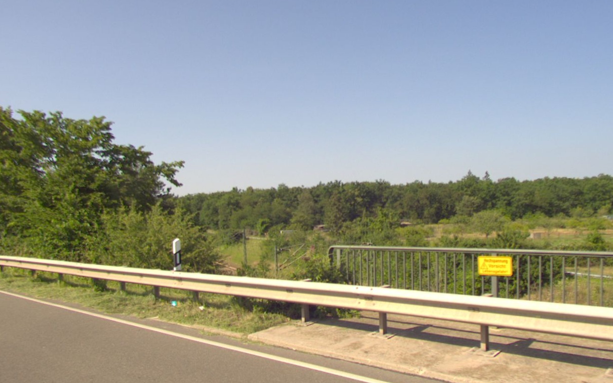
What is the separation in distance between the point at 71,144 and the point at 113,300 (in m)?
16.3

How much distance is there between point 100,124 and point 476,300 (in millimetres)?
22890

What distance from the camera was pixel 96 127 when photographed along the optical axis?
2384 cm

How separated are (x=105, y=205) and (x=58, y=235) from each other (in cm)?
318

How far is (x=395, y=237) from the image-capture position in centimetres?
7642

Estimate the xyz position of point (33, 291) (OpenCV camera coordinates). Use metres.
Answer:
(-6.61, 2.36, 11.87)

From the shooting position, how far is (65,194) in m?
21.7

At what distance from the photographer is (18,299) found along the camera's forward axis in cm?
1089

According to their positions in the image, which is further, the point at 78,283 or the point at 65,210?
the point at 65,210

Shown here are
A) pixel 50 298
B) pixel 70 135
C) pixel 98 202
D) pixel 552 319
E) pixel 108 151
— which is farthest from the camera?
pixel 552 319

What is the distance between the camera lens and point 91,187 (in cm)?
2202

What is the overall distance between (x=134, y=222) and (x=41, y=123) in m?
8.81

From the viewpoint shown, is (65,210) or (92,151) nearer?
(65,210)

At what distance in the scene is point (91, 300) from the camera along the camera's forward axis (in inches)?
397

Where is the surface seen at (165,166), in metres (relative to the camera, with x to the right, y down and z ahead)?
(-7.19, -1.21, 25.49)

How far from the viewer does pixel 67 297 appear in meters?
10.8

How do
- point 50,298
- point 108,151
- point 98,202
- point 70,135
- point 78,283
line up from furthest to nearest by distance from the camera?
point 108,151, point 70,135, point 98,202, point 78,283, point 50,298

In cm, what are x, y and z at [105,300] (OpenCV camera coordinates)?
(-401, 213, 981)

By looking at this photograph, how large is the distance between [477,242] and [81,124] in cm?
4343

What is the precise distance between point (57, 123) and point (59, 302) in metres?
16.6

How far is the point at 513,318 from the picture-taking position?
1859 inches

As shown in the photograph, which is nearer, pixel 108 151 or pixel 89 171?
pixel 89 171

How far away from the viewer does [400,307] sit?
2371 inches
